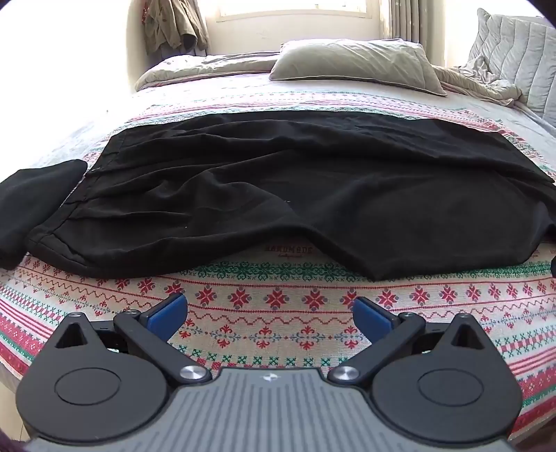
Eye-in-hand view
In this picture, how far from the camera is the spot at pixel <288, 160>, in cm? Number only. 29.2
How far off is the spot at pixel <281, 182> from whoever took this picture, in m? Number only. 0.266
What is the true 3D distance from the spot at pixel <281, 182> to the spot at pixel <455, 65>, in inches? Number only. 87.4
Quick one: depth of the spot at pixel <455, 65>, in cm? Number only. 131.6
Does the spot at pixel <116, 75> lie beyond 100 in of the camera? no
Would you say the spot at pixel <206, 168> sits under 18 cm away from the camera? no
